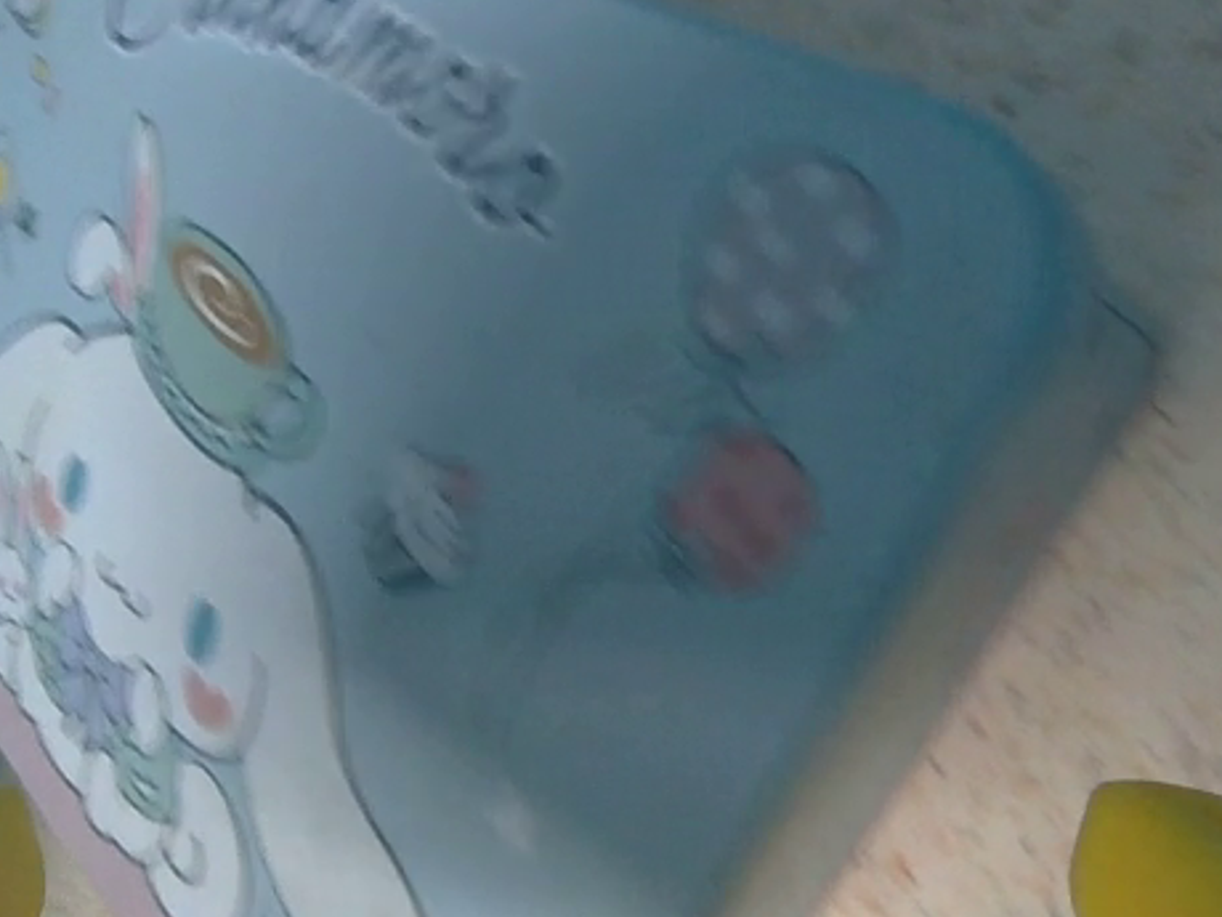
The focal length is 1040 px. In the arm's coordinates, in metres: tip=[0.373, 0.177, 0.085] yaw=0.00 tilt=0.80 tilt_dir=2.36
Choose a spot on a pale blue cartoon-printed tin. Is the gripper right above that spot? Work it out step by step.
Pale blue cartoon-printed tin: pixel (471, 400)
Where the gripper would land: (557, 834)
Offset right in the image ~ -0.009 m
Offset up in the image ~ 0.040 m
Image right, in the arm's axes = (cos(yaw), sin(yaw)) = (cos(0.00), sin(0.00)) = (1.000, 0.000)
Image up, in the arm's axes = (-sin(yaw), cos(yaw)) = (0.000, 1.000)
Move = offset right * image right + offset up * image up = -0.009 * (1.000, 0.000) + 0.040 * (0.000, 1.000) = (-0.009, 0.040) m
Goal = tip + move = (0.373, 0.177) + (-0.009, 0.040) = (0.364, 0.217) m
Length of the move = sqrt((-0.009)**2 + 0.040**2) = 0.041 m
Lined up (within 0.02 m)? 0.041 >= 0.02, so no
